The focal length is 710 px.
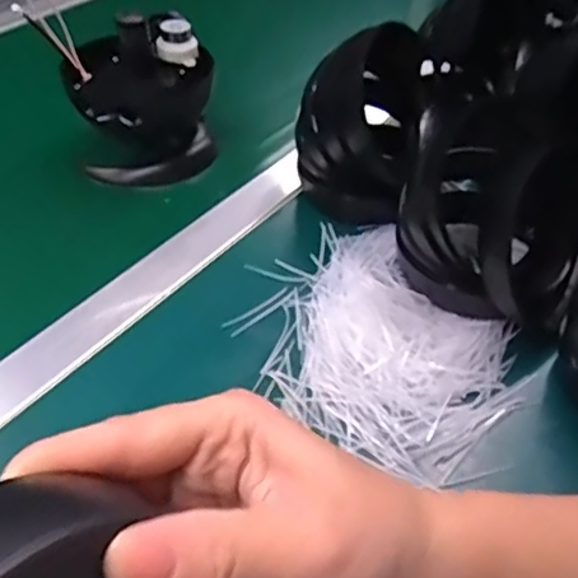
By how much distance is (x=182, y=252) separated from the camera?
20.84 inches

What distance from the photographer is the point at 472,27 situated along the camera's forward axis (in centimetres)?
64.3

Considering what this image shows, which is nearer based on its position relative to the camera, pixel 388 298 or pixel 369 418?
pixel 369 418

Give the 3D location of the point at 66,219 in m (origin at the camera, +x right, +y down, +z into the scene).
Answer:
(-0.272, -0.085, 0.892)

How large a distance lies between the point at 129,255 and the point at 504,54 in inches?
21.28

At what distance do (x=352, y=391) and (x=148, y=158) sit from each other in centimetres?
28.7

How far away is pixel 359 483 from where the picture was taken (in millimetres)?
188

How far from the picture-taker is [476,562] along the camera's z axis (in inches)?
8.01

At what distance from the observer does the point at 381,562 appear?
0.580ft

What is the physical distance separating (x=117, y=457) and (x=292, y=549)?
0.166 feet

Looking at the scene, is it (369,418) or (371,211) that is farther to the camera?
(371,211)

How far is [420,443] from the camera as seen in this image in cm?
38.3

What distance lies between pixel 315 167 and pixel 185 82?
0.475 ft

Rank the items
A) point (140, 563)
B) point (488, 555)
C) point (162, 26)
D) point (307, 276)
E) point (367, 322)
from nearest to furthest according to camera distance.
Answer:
point (140, 563), point (488, 555), point (367, 322), point (307, 276), point (162, 26)

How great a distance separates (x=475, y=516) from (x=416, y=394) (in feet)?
0.625

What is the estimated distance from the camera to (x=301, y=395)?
411 mm

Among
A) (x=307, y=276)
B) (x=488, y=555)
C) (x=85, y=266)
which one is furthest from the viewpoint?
(x=85, y=266)

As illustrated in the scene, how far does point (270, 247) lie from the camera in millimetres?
520

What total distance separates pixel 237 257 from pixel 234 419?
31.9cm

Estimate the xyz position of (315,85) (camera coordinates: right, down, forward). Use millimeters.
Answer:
(19, -144, 503)

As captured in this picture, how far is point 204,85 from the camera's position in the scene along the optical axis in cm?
59.7

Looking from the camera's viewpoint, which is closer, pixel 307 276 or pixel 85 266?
pixel 307 276

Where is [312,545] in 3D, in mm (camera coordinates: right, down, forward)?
(6, 61, 166)
